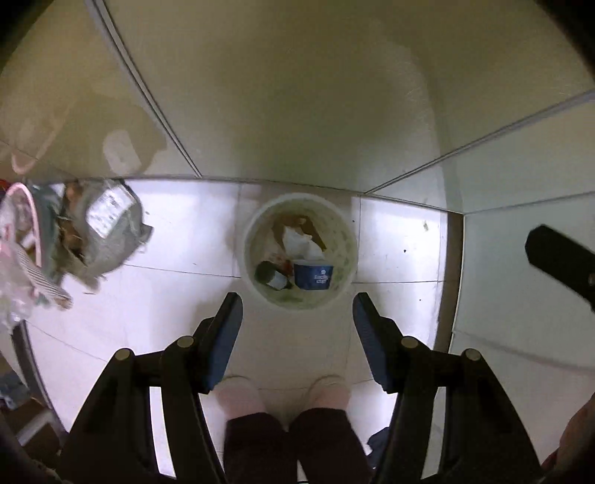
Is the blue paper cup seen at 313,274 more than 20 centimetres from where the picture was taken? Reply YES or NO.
YES.

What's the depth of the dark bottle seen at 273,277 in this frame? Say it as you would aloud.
Forty centimetres.

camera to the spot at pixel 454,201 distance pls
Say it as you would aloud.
Forty-four centimetres.

